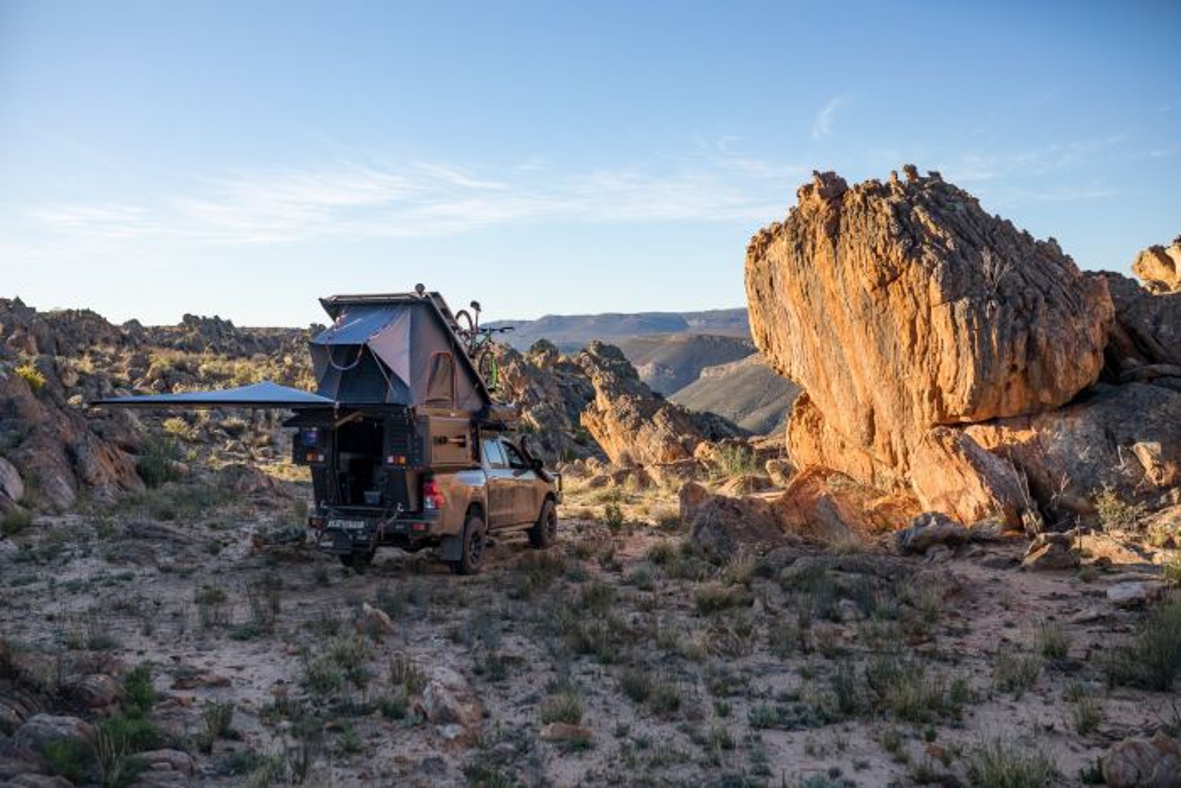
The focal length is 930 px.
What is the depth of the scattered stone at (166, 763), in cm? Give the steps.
Endpoints: (138, 756), (194, 764)
Actual size ≈ 33.7 cm
Size in the image = √((194 - 138)² + (764 - 756)²) = 57 px
Depth = focal length × actual size / size in the image = 930 × 33.7 / 57 = 549.8 cm
